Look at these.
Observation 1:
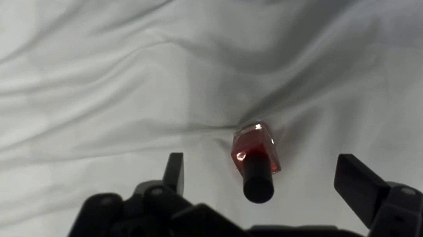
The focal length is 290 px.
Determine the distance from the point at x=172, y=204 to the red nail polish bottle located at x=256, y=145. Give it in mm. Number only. 96
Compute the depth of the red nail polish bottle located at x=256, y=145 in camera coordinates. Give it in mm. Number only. 190
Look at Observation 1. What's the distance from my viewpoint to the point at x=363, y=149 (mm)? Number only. 221
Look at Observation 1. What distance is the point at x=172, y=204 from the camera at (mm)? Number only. 106
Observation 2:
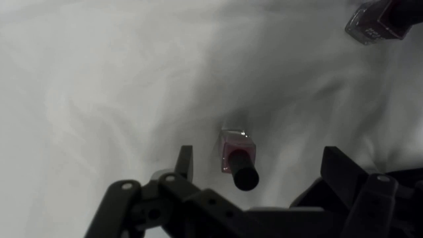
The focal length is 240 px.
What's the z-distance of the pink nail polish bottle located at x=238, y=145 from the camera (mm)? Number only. 189
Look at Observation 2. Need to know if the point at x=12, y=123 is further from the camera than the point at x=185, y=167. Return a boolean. true
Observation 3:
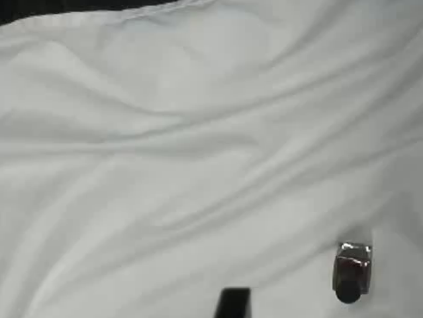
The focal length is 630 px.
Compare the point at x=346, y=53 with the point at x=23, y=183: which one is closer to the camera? point at x=346, y=53
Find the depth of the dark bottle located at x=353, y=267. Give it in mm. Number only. 468
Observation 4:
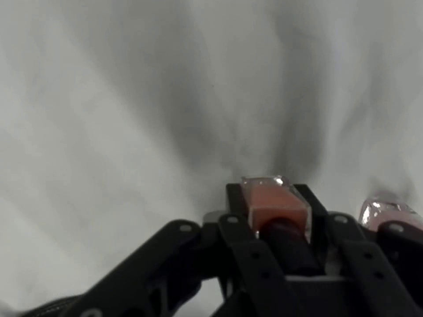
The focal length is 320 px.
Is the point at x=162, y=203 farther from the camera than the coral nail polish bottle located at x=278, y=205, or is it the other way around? point at x=162, y=203
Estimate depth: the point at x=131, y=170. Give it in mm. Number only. 202
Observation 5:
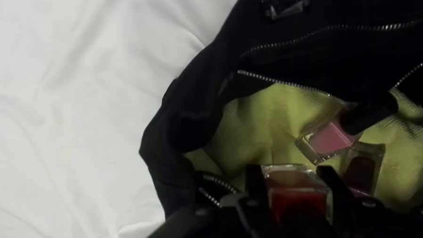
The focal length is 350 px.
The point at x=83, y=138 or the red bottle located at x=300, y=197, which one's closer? red bottle located at x=300, y=197
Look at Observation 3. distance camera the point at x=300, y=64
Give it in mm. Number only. 472
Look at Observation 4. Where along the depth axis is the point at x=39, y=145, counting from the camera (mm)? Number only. 196
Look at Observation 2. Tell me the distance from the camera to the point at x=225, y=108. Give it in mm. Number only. 228
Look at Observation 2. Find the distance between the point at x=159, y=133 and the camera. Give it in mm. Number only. 231
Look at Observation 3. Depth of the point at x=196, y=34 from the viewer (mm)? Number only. 491
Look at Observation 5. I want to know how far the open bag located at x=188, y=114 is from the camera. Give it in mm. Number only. 180
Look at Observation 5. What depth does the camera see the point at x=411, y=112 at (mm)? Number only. 256
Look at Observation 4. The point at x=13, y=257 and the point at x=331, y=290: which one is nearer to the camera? point at x=331, y=290
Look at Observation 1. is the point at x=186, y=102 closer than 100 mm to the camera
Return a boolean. false
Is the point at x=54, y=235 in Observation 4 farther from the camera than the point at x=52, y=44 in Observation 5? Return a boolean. false
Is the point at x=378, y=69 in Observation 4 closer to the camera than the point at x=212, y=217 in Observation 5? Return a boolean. false
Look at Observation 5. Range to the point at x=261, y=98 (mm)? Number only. 283
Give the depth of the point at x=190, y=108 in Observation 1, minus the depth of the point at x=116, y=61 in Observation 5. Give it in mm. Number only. -118
